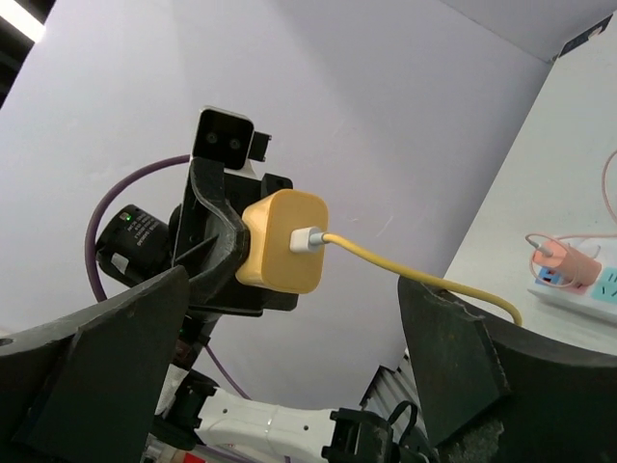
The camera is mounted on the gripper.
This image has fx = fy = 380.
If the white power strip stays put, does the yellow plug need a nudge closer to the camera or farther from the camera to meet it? Farther
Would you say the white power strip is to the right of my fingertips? Yes
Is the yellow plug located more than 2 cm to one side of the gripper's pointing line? No
